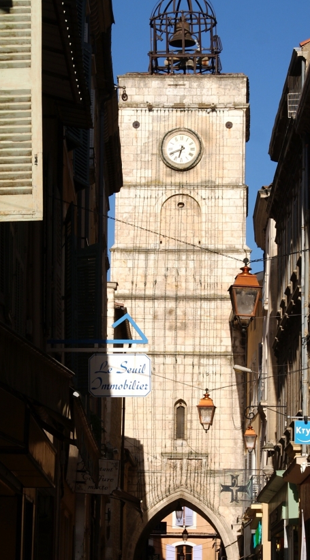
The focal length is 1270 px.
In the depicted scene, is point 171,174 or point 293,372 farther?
point 171,174

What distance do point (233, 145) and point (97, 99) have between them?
2665 cm

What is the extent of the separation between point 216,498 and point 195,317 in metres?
7.44

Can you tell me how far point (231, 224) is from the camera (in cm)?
5416

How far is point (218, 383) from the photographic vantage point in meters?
51.7

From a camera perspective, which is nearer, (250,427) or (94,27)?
(94,27)

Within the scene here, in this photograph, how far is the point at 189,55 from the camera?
55.8 meters

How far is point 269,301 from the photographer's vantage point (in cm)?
3501

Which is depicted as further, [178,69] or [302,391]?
[178,69]

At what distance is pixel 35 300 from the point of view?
44.9 feet

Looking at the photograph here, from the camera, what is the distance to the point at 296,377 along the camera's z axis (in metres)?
27.4

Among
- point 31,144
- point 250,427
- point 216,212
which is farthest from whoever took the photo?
point 216,212

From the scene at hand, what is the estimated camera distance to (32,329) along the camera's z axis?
13.3m

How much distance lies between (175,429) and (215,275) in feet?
22.2

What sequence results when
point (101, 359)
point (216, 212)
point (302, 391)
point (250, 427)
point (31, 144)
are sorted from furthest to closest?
point (216, 212) → point (250, 427) → point (302, 391) → point (101, 359) → point (31, 144)

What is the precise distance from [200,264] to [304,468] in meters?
31.2

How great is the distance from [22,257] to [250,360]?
33.8 m

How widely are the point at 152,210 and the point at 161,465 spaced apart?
1087 cm

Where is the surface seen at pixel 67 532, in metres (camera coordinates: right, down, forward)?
(-1.56, 4.50, 22.57)

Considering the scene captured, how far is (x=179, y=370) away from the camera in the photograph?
5195 centimetres

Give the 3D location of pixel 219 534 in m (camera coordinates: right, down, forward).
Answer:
(2.61, 10.27, 51.07)

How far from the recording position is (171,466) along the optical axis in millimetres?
51341

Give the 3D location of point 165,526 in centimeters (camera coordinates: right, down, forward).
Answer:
(53, 1194, 6122)
